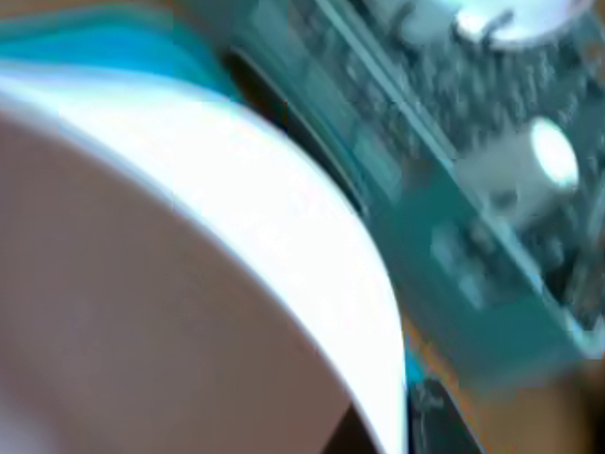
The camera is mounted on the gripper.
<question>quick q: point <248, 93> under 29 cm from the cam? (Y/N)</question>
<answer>N</answer>
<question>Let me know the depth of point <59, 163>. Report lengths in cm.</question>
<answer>12.0 cm</answer>
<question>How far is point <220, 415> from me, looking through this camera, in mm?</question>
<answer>138 mm</answer>
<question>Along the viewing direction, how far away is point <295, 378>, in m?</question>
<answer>0.126 m</answer>
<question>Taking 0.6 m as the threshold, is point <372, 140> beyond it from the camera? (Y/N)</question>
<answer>N</answer>
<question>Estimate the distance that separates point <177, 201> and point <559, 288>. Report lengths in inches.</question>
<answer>18.0 in</answer>
